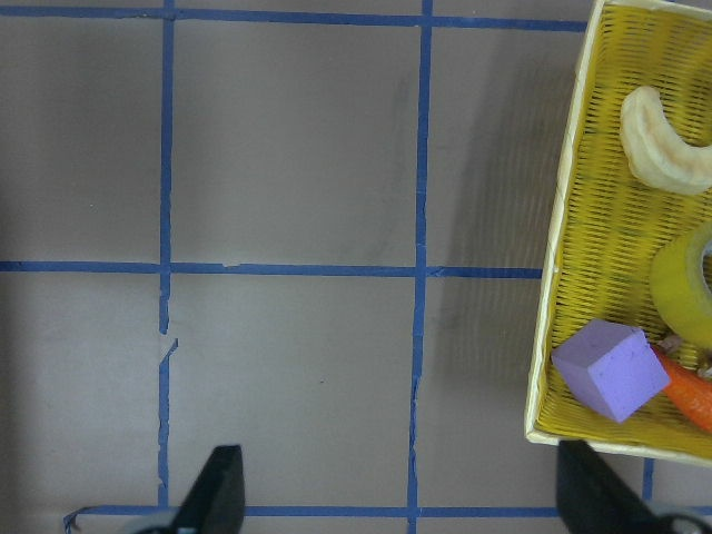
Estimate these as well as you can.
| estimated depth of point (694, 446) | 0.454 m. |
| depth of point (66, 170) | 0.484 m. |
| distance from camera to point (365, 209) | 0.494 m. |
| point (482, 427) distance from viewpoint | 0.508 m. |
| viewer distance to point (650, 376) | 0.439 m. |
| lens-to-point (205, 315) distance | 0.495 m. |
